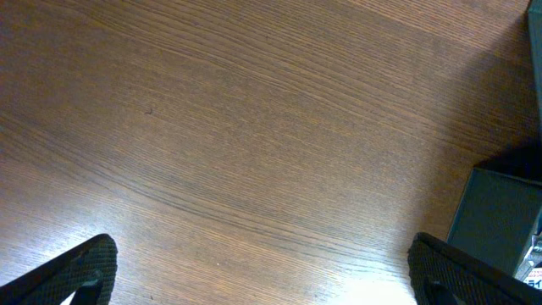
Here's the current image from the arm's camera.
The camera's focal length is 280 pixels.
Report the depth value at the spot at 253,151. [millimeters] Approximately 302 mm.
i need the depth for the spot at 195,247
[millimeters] Approximately 318 mm.
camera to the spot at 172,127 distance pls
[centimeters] Approximately 29.9 cm.
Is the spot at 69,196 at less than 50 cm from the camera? Yes.
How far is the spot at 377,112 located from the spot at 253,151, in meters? Approximately 0.139 m.
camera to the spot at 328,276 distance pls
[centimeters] Approximately 32.1 cm.
